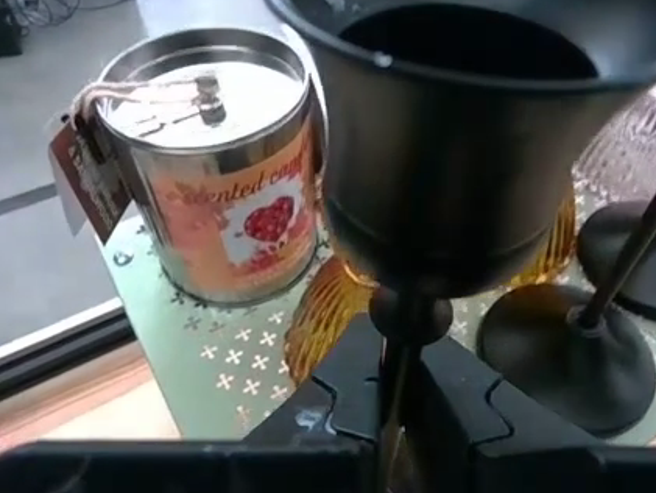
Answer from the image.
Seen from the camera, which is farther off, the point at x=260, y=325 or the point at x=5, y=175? point at x=5, y=175
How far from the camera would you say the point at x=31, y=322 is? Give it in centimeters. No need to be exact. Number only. 146
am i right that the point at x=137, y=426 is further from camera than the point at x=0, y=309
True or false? false
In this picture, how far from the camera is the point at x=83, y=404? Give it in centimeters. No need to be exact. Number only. 35
